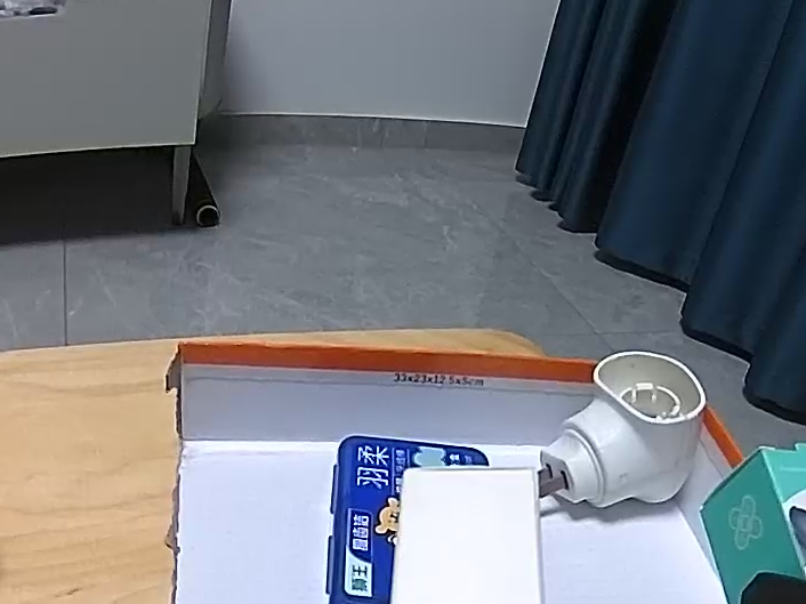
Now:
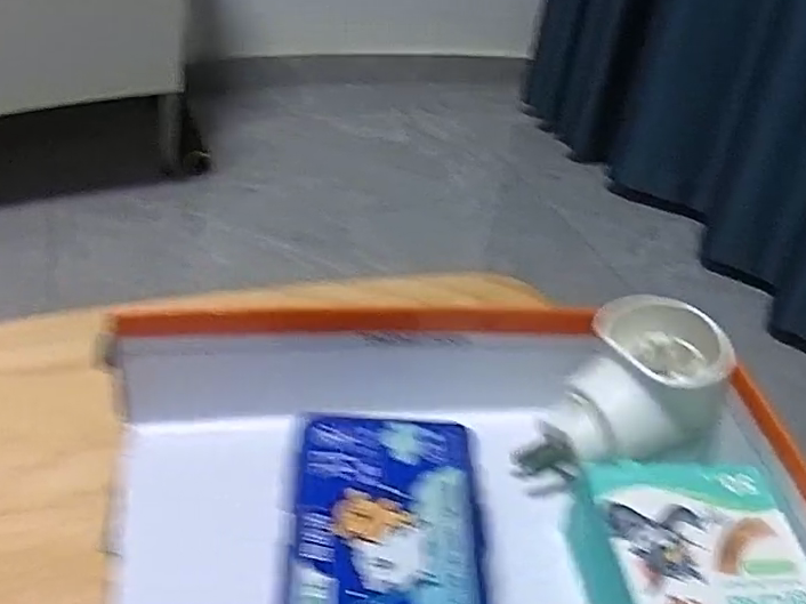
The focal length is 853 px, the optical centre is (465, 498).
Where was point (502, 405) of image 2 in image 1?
[512, 438]
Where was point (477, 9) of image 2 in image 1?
[476, 81]
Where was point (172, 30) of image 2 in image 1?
[193, 84]
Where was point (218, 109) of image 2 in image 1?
[225, 164]
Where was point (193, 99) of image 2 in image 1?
[202, 153]
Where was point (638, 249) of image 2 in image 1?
[623, 317]
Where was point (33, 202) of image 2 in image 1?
[47, 244]
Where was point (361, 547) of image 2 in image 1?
[399, 543]
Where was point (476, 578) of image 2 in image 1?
hidden
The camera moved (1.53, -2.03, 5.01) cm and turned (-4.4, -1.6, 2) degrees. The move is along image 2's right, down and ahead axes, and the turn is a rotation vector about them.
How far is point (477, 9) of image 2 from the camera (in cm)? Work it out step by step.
Same point in image 1: (476, 81)
Lens distortion: too large to triangulate
Depth ≈ 152.9 cm
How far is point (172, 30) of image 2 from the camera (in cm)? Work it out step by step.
Same point in image 1: (193, 84)
Lens distortion: too large to triangulate
Depth ≈ 96.8 cm
